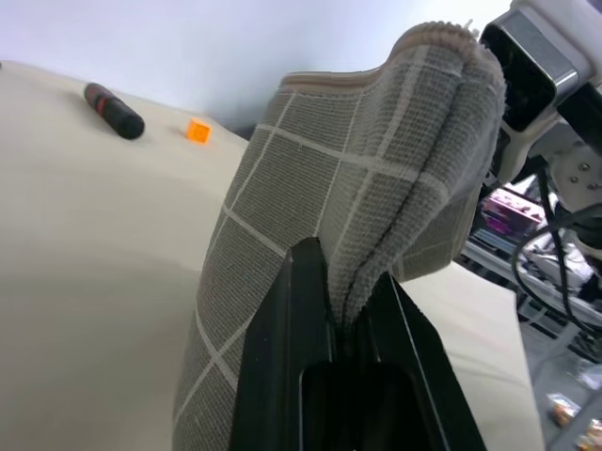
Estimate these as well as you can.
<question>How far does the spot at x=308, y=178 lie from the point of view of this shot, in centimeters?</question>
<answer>12.2 centimeters</answer>
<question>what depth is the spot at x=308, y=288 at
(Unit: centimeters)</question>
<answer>6.5 centimeters</answer>
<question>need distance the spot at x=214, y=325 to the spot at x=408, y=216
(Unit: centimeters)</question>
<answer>7.7 centimeters</answer>
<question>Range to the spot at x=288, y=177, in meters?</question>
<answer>0.130 meters</answer>
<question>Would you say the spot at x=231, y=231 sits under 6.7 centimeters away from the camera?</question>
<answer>nope</answer>
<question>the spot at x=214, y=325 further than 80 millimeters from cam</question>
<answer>yep</answer>
